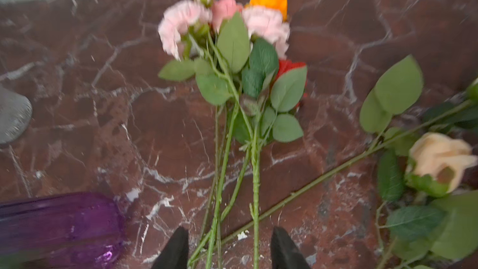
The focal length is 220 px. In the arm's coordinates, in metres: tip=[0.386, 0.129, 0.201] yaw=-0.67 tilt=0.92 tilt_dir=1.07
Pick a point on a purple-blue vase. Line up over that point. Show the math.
Purple-blue vase: pixel (32, 251)
Going straight down, the gripper lands at: (257, 226)
Offset right in the picture ≈ -0.198 m
Offset up in the picture ≈ -0.017 m
Picture right, in the arm's axes = (cos(yaw), sin(yaw)) = (cos(-0.67), sin(-0.67)) = (0.784, -0.621)
Picture up, in the arm's axes = (-sin(yaw), cos(yaw)) = (0.621, 0.784)
Move = offset right * picture right + offset up * picture up = -0.198 * (0.784, -0.621) + (-0.017) * (0.621, 0.784) = (-0.166, 0.110) m
Target = tip + move = (0.386, 0.129) + (-0.166, 0.110) = (0.220, 0.239) m
Length of the move = sqrt((-0.166)^2 + 0.110^2) = 0.199 m
Lined up to begin with (within 0.02 m)? 0.199 >= 0.02, so no
